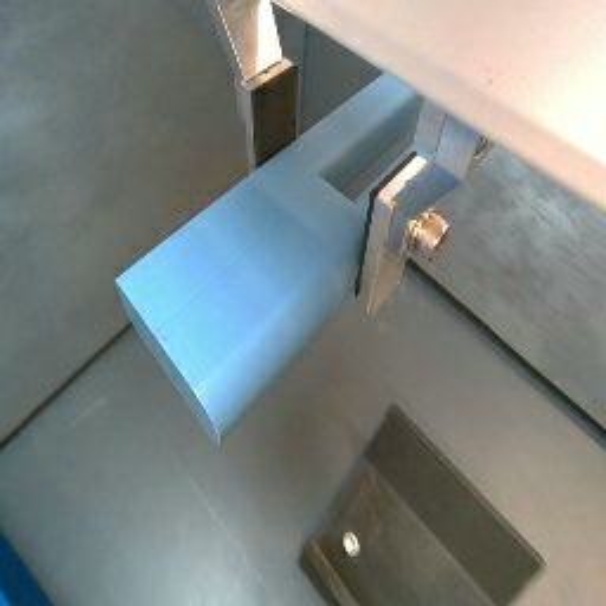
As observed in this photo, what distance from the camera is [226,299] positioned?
0.116m

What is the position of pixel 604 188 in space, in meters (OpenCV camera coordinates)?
(0.046, -0.013, 0.054)

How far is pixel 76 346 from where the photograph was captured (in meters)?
0.310

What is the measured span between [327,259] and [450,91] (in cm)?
6.6

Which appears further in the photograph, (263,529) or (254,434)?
(254,434)

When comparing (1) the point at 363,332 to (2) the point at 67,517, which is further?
(1) the point at 363,332

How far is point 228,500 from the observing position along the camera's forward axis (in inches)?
11.06

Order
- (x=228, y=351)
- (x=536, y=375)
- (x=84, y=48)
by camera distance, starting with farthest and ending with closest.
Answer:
(x=536, y=375) → (x=84, y=48) → (x=228, y=351)

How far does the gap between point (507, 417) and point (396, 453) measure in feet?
0.373

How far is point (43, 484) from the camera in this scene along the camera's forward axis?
0.281 metres

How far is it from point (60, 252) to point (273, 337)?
0.263 meters

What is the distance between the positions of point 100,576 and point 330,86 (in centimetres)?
39.5

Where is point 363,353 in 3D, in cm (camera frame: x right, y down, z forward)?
(6.1, 3.3, 33.6)

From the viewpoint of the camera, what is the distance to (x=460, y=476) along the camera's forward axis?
257 mm

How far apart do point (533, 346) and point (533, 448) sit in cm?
6.6

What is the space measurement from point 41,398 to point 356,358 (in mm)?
265

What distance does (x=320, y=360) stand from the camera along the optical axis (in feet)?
1.088

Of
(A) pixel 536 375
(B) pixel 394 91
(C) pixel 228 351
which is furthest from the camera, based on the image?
(A) pixel 536 375

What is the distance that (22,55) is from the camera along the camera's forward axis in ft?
0.900

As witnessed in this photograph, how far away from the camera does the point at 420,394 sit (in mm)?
322

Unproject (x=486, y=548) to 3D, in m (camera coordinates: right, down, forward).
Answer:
(0.130, 0.124, 0.251)

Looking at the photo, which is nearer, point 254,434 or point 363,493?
point 363,493

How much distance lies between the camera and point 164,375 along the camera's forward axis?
321mm
